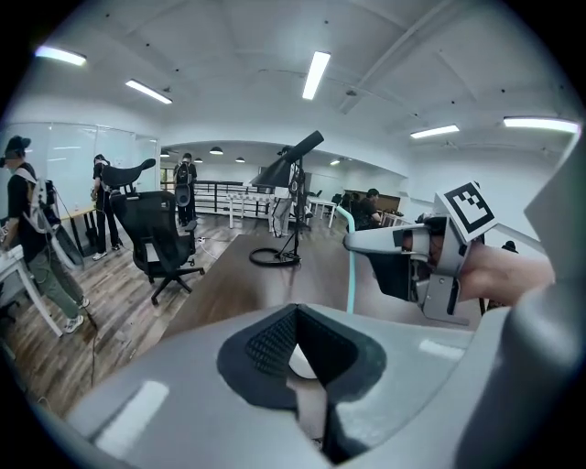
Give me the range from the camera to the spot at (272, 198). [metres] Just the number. 2.60
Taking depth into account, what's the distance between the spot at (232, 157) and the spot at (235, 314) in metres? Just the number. 4.65
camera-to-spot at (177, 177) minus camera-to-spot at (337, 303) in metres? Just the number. 1.79
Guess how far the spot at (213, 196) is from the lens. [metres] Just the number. 3.47
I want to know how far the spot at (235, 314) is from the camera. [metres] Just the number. 0.29
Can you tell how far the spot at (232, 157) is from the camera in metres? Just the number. 3.67
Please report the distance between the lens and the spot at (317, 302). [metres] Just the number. 0.37
